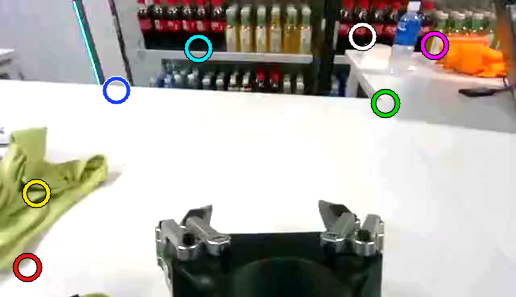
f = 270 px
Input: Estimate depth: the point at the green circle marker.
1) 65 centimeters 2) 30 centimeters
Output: 1) 65 centimeters
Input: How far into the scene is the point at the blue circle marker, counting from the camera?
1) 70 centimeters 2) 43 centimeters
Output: 1) 70 centimeters
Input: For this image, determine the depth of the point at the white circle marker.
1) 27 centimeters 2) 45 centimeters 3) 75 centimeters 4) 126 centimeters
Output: 4) 126 centimeters
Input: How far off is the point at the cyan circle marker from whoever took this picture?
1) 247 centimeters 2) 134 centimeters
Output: 2) 134 centimeters
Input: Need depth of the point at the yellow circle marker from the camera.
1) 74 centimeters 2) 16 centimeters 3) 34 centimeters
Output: 3) 34 centimeters
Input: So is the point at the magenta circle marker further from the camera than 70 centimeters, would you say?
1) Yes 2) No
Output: 1) Yes
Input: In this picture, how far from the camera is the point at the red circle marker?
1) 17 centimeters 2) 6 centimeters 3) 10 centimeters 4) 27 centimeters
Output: 4) 27 centimeters
